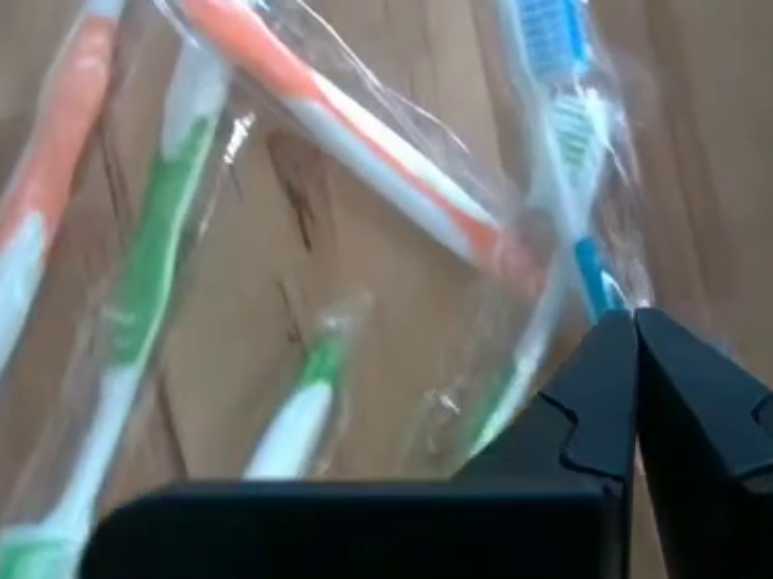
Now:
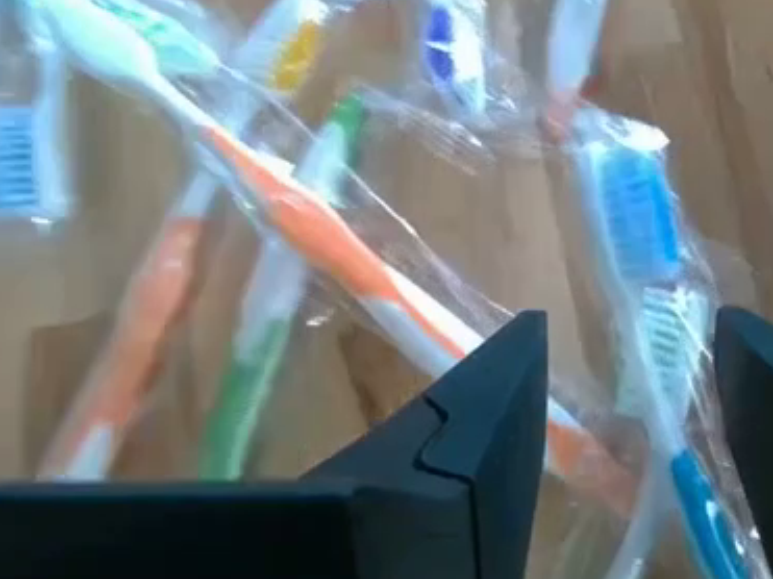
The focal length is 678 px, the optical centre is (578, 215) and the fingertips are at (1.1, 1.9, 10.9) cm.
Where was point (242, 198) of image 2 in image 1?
out of view
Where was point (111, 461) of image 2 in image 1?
[46, 248]
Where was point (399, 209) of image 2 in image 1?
[320, 13]
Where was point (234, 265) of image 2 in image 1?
[154, 65]
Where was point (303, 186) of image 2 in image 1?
out of view
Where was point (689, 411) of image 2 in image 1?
[593, 204]
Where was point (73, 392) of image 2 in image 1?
[0, 186]
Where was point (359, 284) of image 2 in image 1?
[281, 83]
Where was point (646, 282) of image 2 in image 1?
[557, 84]
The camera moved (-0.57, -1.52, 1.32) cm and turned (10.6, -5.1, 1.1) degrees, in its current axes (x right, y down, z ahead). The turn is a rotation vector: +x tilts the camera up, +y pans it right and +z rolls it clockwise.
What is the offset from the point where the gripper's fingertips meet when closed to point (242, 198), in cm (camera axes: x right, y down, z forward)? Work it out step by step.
Same point in image 1: out of view, so can't triangulate
Depth: about 15.8 cm
Right of the camera = (x - centre x) * depth / focal length = (242 - 578) * 15.8 / 678 = -7.8 cm
Down from the camera = (y - centre y) * depth / focal length = (198 - 215) * 15.8 / 678 = -0.4 cm
Offset = (right, down, depth) - fingertips = (-7.8, -0.4, 15.8) - (1.1, 1.9, 10.9) = (-8.9, -2.3, 4.9) cm
Would the fingertips close on that exact spot? no
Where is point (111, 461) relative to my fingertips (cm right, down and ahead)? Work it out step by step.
Same point in image 1: (46, 248)
Lens distortion: small
Without the rotation = (46, 248) rotated by (-10.6, 5.1, -1.1) degrees = (127, 380)
Shift in y = 380 - 461 = -81 px
Pixels from centre = 380 - 215 = 165 px
Depth = (focal length * move down - pixels from centre * move ahead) / shift = (678 * (-1.52) - 165 * 1.32) / (-81) = (-1030.56 - 217.8) / (-81) = -1248.36 / (-81) = 15.4 cm
Right of the camera: about -10.8 cm
Down from the camera: about 5.7 cm
Offset = (right, down, depth) - fingertips = (-10.8, 5.7, 15.4) - (1.1, 1.9, 10.9) = (-11.9, 3.8, 4.5) cm
Would the fingertips close on that exact spot? no
